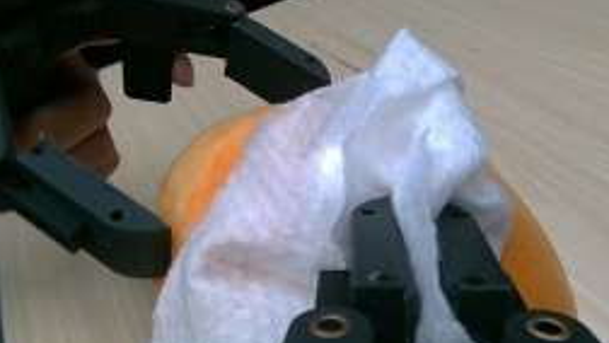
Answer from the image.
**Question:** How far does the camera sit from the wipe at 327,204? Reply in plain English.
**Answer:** It's roughly 10.2 centimetres from the lens.

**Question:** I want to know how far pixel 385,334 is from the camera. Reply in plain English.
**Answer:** 7.3 centimetres from the camera.

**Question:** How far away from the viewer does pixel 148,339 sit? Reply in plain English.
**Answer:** About 24.1 centimetres.

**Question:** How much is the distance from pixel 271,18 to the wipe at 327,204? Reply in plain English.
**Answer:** Around 44.2 centimetres.

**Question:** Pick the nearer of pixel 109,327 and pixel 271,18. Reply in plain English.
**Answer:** Pretty sure it's pixel 109,327.

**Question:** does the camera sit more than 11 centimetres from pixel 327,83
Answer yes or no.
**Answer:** Yes.

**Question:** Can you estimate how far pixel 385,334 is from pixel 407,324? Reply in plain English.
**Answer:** Best guess: 0.4 centimetres.

